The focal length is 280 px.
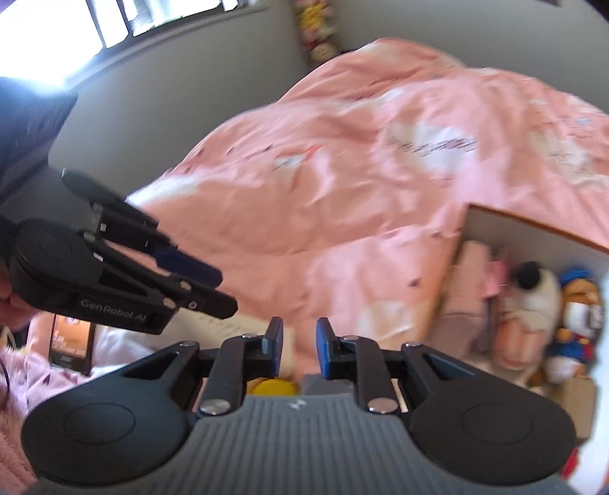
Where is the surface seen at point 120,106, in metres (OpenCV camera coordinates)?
(-0.871, -0.735, 1.052)

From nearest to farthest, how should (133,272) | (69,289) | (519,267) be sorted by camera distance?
(69,289)
(133,272)
(519,267)

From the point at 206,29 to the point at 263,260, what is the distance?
1599 millimetres

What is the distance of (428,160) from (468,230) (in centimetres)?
23.9

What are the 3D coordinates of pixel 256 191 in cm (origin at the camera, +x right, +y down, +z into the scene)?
(-6.4, -9.7, 41.7)

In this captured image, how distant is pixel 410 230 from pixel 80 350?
443 mm

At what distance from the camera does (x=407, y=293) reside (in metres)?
0.312

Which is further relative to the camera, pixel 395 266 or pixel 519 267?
pixel 395 266

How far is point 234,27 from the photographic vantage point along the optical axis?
1.304 m

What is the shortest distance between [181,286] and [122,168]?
4.622 ft

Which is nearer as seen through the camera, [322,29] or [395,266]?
[395,266]

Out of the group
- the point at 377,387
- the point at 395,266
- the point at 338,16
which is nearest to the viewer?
the point at 377,387

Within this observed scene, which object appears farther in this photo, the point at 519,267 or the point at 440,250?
the point at 440,250

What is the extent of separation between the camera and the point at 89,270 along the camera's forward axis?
105 mm

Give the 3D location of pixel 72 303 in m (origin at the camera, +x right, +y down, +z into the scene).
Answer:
(-0.096, 0.020, 0.092)

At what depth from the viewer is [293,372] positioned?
1.004 ft

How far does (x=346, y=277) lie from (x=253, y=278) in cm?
11.7

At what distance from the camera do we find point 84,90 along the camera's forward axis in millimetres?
871

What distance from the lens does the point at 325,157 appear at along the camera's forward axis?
0.470 metres

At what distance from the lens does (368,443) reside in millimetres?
43

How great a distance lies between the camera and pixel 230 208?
0.394 m

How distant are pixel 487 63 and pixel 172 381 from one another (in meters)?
2.113

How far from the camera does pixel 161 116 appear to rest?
4.103ft
